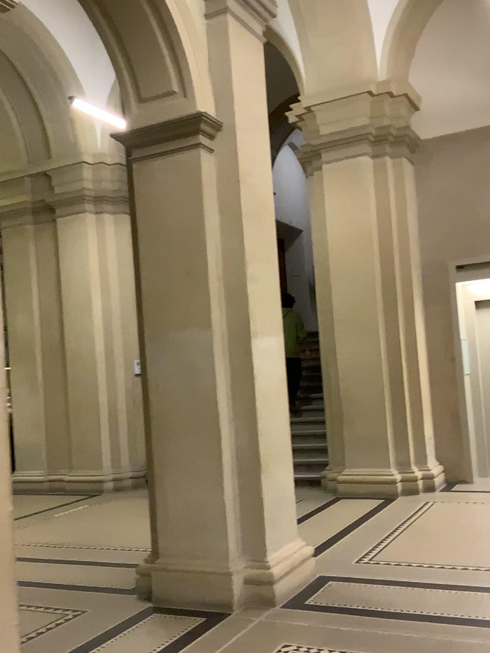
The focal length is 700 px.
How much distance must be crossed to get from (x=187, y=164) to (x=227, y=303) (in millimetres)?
963

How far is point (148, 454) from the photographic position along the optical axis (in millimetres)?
4681

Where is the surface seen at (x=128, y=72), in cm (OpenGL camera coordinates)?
(-79, 172, -479)

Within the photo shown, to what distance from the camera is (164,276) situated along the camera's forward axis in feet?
15.4

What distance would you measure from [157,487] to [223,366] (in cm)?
93

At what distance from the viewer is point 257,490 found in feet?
15.5

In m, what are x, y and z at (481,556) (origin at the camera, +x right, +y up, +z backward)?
(1.66, -1.62, -4.85)

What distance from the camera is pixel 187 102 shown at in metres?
4.68

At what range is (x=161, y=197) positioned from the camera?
186 inches

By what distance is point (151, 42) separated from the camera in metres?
4.59

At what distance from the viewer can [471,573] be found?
4.56 m

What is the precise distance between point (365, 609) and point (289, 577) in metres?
0.75

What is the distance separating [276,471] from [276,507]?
0.80 feet

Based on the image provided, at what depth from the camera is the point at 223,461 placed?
4583 millimetres

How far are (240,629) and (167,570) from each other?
80 cm

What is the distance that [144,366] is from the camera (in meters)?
4.65

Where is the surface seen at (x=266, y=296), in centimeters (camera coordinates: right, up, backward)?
(16, 21, -499)
